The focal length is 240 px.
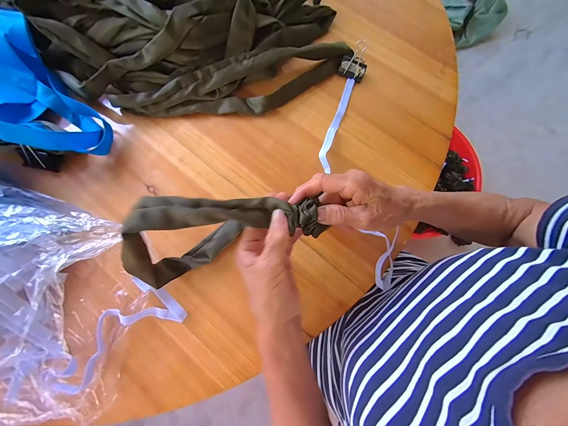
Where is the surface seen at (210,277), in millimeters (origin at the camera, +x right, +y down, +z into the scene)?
(-99, 87, 325)

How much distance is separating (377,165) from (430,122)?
11.6 centimetres

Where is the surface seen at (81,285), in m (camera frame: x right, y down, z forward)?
(-0.272, 0.098, 0.321)

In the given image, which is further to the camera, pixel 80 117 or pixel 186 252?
pixel 80 117

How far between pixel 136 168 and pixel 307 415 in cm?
39.2

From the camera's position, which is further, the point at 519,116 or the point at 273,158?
the point at 519,116

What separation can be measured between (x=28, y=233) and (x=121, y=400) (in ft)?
0.719

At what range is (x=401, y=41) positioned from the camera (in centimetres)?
42.3

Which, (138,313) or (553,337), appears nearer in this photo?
(553,337)

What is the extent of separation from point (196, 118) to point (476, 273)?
0.422m

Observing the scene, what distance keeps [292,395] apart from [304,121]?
1.190ft

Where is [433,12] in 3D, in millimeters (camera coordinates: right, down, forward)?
(271, -364, 436)

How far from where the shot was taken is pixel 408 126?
37.8 centimetres

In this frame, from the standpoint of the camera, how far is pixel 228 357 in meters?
0.301

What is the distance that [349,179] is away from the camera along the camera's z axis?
9.21 inches

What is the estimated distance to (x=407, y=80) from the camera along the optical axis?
40.0 cm

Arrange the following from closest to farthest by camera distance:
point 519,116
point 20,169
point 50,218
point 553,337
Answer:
point 553,337 < point 50,218 < point 20,169 < point 519,116

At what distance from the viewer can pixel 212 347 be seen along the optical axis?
30.4 centimetres

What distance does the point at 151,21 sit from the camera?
346 millimetres

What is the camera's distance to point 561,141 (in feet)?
3.958

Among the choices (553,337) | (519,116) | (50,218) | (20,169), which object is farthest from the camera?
(519,116)

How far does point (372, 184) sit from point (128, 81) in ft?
1.320

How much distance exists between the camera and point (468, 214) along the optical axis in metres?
0.287
